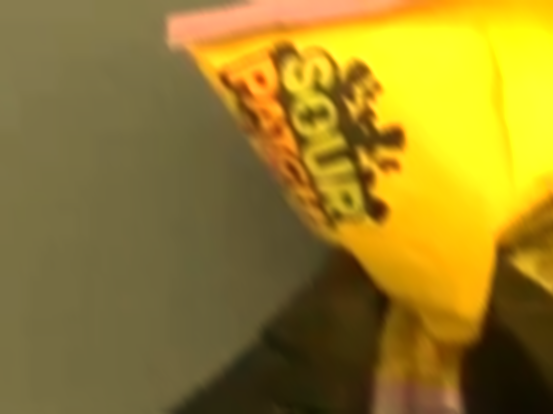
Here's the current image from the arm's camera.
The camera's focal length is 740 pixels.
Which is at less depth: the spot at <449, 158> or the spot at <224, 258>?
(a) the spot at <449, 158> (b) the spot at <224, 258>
a

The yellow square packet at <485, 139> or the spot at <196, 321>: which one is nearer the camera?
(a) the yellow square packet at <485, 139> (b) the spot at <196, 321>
a

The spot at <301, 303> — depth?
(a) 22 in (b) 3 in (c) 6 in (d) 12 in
b

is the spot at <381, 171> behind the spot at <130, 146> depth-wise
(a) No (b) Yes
a

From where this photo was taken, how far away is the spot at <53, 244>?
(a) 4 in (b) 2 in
a

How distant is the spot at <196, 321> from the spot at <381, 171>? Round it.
2 in

